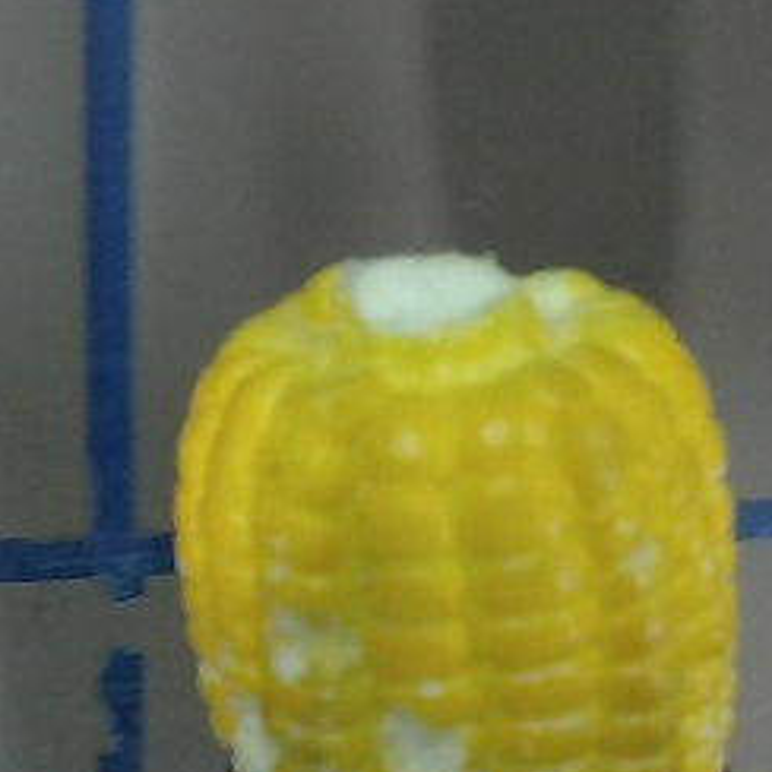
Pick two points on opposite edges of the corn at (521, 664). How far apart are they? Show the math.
Physical size ≈ 4.5 cm
Edges: (200, 664), (732, 664)
Size in pixels = 732 - 200 = 532 px
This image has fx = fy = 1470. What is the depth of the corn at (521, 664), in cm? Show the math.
Distance = focal length * physical size / size in pixels = 1470 * 4.5 / 532 = 12.4 cm
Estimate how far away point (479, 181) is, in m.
0.316
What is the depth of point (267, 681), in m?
0.120
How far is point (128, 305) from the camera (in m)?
0.310
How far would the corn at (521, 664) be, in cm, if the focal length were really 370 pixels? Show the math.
Distance = focal length * physical size / size in pixels = 370 * 4.5 / 532 = 3.1 cm
